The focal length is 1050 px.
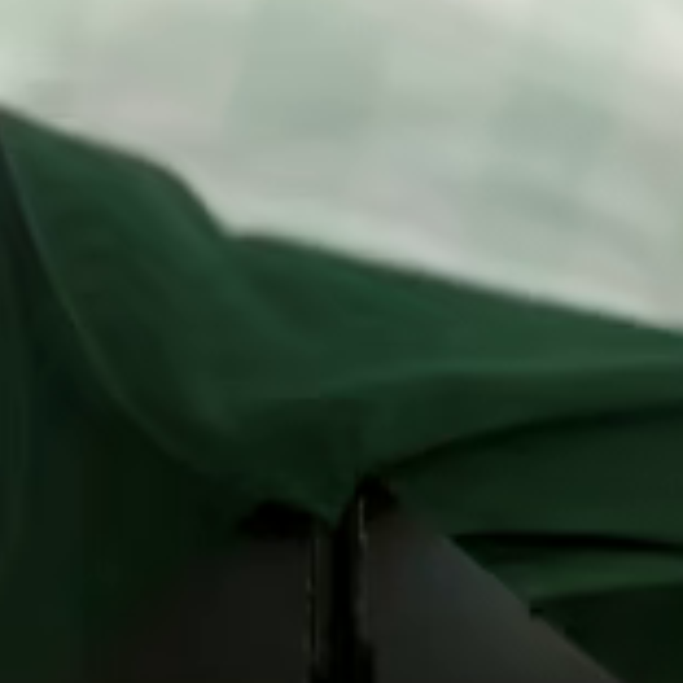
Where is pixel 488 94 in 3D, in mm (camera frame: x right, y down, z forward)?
(42, -72, 303)

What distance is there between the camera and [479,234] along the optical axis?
30.9cm

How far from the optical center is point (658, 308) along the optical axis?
34.3 centimetres

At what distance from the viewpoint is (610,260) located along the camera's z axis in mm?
332

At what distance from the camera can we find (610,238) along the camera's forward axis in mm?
330

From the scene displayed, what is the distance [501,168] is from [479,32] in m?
0.039

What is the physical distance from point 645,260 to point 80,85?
184mm

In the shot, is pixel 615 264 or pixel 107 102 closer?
pixel 107 102

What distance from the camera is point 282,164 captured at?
0.921ft

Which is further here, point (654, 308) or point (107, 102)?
point (654, 308)

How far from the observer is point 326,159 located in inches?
11.26

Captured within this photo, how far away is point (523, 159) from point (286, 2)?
0.085m

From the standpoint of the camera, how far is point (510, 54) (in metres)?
0.304

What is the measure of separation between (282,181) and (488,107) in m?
0.067

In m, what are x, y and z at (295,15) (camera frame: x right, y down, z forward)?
(-0.012, -0.085, 0.275)

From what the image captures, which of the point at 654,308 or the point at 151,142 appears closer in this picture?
the point at 151,142

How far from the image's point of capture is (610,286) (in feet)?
1.093

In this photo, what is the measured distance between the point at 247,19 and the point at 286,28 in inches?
0.43

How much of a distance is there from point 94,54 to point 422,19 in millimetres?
92

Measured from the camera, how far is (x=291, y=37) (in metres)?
0.276

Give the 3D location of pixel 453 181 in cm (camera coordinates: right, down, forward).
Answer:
(3.2, -4.6, 30.3)
